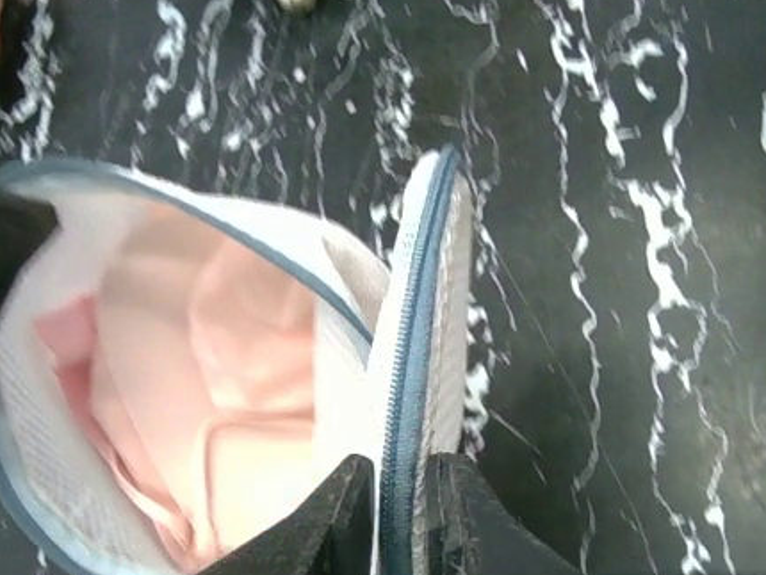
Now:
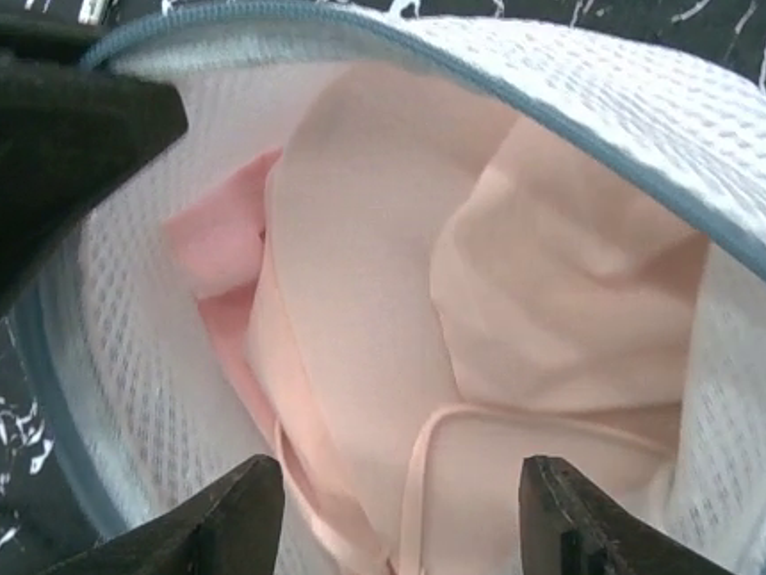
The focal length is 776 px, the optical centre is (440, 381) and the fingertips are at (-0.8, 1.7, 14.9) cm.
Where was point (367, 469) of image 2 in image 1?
[170, 465]
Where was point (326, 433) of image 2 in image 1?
[143, 447]
